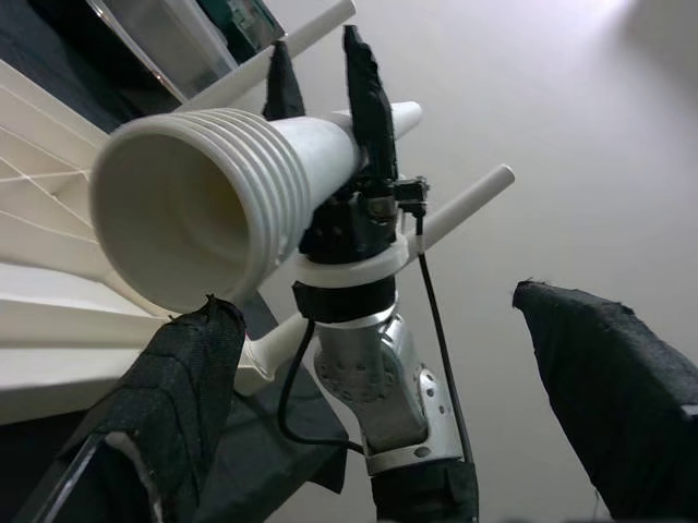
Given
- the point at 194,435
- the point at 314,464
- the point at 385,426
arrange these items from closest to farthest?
the point at 194,435, the point at 385,426, the point at 314,464

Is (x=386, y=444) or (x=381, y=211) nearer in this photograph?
(x=381, y=211)

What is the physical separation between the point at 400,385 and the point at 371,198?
0.372 ft

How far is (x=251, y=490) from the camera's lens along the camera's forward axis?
328 millimetres

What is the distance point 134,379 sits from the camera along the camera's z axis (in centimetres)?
6.8

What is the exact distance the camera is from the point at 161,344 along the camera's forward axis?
0.08 metres

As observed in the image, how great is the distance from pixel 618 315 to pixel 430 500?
0.755 feet

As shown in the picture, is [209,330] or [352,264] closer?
[209,330]

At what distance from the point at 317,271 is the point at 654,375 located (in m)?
0.17

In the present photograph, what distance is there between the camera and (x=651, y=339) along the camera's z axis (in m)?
0.07

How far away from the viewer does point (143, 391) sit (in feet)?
0.21

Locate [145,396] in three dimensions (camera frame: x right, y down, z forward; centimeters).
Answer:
(-3.0, 1.9, 6.4)

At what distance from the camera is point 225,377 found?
0.09 metres

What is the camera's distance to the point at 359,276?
8.62 inches

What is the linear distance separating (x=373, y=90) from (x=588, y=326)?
0.509 feet

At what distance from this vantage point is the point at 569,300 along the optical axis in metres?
0.09

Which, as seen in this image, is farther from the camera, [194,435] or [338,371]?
[338,371]

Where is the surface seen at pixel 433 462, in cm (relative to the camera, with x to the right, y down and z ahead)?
(4.7, 11.9, 26.8)

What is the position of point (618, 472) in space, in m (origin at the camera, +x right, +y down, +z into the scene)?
(0.042, 0.033, 0.072)

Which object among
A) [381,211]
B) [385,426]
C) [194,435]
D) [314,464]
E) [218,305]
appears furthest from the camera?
[314,464]

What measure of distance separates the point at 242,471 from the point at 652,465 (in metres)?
0.33

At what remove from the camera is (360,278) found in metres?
0.22

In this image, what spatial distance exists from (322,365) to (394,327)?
51mm
